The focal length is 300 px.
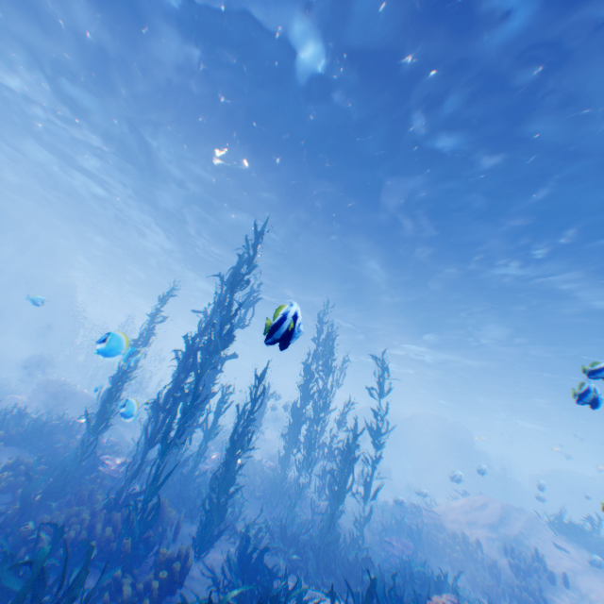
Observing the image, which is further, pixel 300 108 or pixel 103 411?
pixel 300 108

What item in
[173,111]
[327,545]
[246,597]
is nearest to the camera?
[246,597]

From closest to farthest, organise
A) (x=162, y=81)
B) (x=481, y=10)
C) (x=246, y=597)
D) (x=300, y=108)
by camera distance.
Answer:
(x=246, y=597), (x=481, y=10), (x=300, y=108), (x=162, y=81)

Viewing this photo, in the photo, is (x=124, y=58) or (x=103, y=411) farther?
(x=124, y=58)

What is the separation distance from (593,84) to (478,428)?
57594 mm

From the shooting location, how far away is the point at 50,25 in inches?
385

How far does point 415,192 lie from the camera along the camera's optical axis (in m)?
11.3

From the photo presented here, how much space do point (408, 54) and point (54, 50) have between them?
12.0 meters

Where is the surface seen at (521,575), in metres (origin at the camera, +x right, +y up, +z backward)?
(7.75, -9.65, -10.66)

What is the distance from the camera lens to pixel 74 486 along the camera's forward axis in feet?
26.4

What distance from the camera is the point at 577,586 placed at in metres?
10.5

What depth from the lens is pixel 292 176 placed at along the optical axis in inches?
491

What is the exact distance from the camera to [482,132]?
28.5 feet

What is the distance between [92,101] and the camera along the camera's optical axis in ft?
39.9

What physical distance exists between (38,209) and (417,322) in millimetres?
30746

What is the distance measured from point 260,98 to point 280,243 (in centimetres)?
825

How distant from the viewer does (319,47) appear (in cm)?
802

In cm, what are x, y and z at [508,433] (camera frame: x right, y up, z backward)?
(3250, -2075, -4759)

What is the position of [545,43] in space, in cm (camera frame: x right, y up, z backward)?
(535, 567, -663)

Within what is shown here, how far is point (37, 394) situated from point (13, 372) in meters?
13.5

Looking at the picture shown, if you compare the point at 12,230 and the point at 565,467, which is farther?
the point at 565,467

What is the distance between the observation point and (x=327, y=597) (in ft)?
23.1

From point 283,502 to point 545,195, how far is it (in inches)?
560
